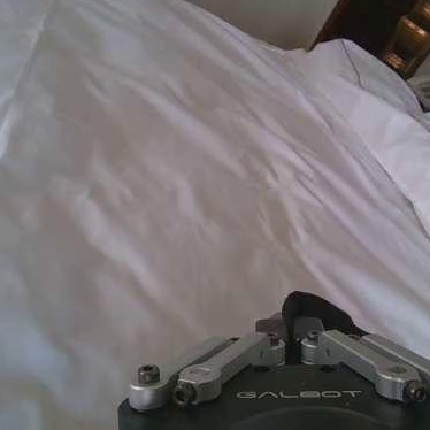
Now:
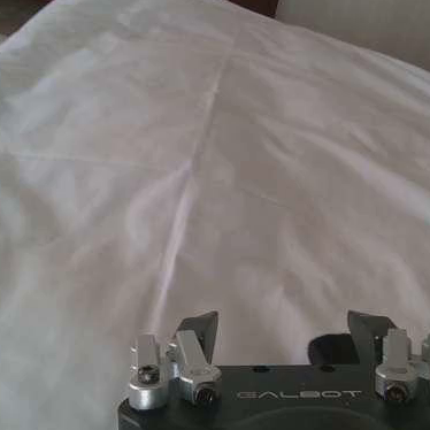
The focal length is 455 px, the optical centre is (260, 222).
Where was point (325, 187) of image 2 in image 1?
[135, 124]
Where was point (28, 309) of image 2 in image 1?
out of view
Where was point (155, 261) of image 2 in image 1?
out of view
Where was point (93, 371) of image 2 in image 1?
out of view
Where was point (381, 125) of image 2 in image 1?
[193, 79]
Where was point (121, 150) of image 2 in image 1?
out of view
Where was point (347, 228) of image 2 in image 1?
[148, 156]
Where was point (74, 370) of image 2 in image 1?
out of view
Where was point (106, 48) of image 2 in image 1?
out of view
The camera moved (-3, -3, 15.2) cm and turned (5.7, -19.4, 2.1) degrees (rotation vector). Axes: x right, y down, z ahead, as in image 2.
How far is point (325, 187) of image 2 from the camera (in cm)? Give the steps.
Match in image 1: (135, 124)
Lens distortion: small
Without the rotation = (135, 124) rotated by (-5.7, 19.4, -2.1) degrees = (290, 175)
Shift in x = 290 - 325 = -35 px
Pixels from centre = 290 - 260 = 30 px
Depth = (focal length * move right - pixels from centre * move ahead) / shift = (455 * (-3) - 30 * 15.2) / (-35) = (-1365 - 456) / (-35) = -1821 / (-35) = 52.0 cm
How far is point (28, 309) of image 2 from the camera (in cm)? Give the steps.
Match in image 1: out of view, so can't triangulate
Estimated depth ~ 27.8 cm
